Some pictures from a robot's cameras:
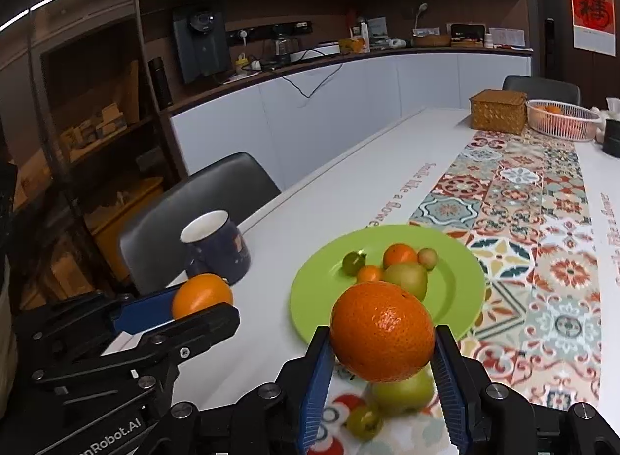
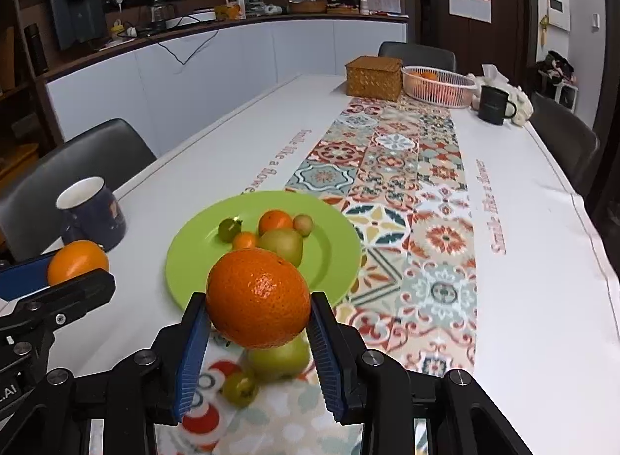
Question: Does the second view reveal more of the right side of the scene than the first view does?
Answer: Yes

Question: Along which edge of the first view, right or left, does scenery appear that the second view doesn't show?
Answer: Left

